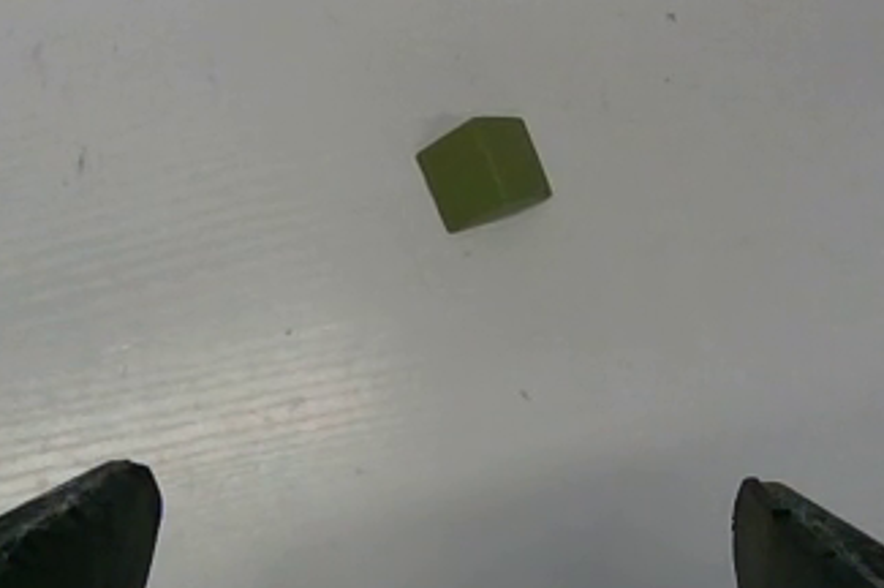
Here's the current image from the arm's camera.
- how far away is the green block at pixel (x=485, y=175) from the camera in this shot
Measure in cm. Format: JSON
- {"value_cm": 34.2}
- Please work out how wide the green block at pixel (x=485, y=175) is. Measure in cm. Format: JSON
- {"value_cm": 3.7}
